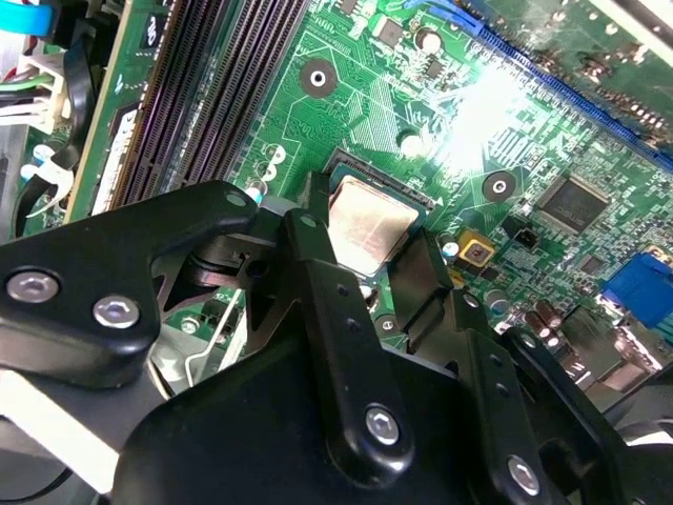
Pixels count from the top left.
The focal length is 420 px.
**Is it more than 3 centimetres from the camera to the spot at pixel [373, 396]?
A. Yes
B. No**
A

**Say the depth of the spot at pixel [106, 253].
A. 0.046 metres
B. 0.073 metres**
B

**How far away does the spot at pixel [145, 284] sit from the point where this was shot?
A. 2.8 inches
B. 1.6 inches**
A

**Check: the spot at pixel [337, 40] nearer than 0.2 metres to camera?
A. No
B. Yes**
B

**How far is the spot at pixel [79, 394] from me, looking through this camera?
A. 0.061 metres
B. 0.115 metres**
A

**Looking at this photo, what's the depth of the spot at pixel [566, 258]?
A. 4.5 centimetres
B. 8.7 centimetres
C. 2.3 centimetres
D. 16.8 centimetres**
D

